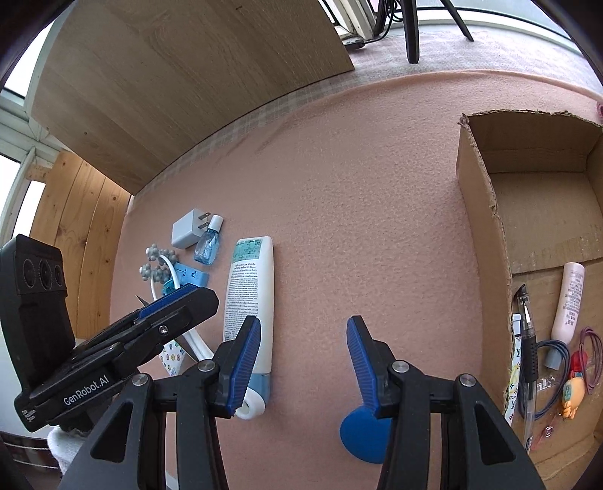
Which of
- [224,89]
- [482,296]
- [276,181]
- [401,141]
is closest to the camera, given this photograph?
[482,296]

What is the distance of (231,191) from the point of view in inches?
10.06

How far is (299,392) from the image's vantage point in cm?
16.6

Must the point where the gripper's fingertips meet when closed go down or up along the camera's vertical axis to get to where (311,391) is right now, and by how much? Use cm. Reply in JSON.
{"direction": "down", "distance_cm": 6.5}

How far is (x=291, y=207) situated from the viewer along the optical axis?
0.685ft

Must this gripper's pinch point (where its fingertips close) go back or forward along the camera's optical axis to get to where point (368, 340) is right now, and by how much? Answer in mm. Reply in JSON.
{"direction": "back", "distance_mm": 35}

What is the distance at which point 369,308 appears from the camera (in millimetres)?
158

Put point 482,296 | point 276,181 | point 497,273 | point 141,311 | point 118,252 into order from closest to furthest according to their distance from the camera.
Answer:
point 497,273 < point 482,296 < point 141,311 < point 276,181 < point 118,252

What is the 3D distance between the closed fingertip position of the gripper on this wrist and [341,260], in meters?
0.066

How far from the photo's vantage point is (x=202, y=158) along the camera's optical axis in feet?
1.026

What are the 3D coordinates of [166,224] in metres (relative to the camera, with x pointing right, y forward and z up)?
(-0.216, 0.320, 0.060)

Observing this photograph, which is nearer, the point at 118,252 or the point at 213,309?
the point at 213,309

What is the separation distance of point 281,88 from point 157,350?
12.90 inches

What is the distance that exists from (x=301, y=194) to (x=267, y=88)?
0.623 feet

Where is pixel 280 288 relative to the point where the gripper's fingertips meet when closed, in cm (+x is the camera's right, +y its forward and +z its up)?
(-2.0, 6.6, 1.4)

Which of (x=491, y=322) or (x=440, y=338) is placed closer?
(x=491, y=322)

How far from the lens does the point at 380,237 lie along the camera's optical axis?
0.543 ft

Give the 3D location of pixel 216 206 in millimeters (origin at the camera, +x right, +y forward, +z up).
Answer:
(-105, 263, 67)

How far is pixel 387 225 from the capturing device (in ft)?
0.540

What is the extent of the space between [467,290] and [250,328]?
13.8cm

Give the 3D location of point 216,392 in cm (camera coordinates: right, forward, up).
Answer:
(-2.9, 6.6, -4.4)

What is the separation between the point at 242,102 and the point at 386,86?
0.664ft

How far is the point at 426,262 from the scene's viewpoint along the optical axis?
14.6 cm

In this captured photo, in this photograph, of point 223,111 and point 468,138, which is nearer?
point 468,138

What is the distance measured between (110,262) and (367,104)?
0.595 metres

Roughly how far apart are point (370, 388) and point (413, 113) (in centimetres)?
22.6

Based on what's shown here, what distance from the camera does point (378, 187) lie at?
0.570 feet
